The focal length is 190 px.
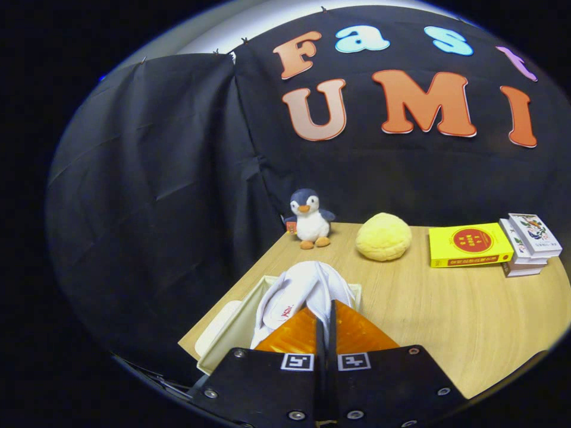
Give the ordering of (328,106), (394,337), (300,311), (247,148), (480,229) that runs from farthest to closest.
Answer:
1. (247,148)
2. (328,106)
3. (480,229)
4. (394,337)
5. (300,311)

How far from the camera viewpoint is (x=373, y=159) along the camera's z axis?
0.662 m

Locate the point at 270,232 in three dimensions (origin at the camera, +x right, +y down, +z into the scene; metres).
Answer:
(-0.088, 0.121, 1.149)

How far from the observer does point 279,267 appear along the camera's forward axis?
63.0 cm

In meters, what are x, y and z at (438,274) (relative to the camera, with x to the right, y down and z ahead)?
(0.385, 0.180, 0.367)

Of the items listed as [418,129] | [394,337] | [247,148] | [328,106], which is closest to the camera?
[394,337]

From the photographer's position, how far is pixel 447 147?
0.452 metres

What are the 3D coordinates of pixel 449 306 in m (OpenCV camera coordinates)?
(0.349, 0.239, 0.269)

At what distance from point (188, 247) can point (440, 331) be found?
0.994 m

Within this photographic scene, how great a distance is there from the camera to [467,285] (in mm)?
286

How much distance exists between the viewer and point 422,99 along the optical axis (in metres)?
0.427

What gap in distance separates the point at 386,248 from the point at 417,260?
0.354ft

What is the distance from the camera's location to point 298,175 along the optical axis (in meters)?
0.941

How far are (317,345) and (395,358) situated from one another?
1.66 inches

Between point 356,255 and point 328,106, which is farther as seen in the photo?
point 328,106

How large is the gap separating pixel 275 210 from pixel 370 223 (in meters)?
0.678

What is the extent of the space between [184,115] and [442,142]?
110.9 centimetres

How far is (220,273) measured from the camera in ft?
3.231

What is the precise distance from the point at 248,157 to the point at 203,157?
0.247m

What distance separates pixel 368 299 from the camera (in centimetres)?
39.4

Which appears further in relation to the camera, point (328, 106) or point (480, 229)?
point (328, 106)

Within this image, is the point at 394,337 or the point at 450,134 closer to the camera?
the point at 394,337

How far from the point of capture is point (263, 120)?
90.3cm
